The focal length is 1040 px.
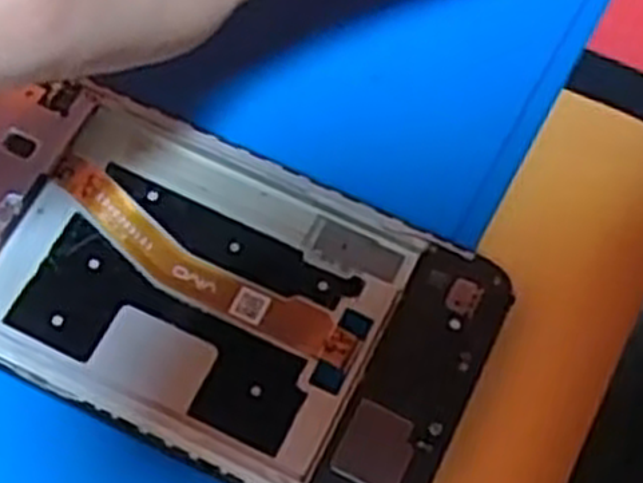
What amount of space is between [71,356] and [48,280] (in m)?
0.019

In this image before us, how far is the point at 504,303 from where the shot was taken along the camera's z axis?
231mm

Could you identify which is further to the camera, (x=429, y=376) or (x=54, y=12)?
(x=429, y=376)

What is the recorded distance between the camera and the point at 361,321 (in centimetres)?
23.1

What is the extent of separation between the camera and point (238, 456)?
0.694 ft

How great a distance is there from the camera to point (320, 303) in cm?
23.1

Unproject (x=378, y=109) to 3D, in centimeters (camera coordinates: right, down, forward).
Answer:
(1.4, -3.3, 26.0)

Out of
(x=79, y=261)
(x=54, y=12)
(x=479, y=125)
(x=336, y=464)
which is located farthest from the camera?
(x=479, y=125)

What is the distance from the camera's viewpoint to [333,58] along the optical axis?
266mm

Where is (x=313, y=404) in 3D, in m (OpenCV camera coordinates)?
(-0.002, 0.035, 0.220)

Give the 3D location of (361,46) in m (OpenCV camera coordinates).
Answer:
(0.010, -0.050, 0.268)

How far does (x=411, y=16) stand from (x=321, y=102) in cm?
3.6

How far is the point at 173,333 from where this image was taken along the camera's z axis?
0.225m

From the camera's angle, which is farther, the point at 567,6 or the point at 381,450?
the point at 567,6

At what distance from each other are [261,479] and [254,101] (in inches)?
3.73

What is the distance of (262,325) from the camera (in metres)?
0.228

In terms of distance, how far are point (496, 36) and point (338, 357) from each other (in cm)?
9.9

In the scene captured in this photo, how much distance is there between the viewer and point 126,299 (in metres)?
0.228

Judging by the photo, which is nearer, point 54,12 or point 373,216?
point 54,12

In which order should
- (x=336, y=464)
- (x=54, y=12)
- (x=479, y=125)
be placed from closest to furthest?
(x=54, y=12), (x=336, y=464), (x=479, y=125)

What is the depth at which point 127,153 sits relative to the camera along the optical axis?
0.806 ft

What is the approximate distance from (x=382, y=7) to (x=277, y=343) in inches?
3.90

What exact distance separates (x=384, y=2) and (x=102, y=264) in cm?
10.4
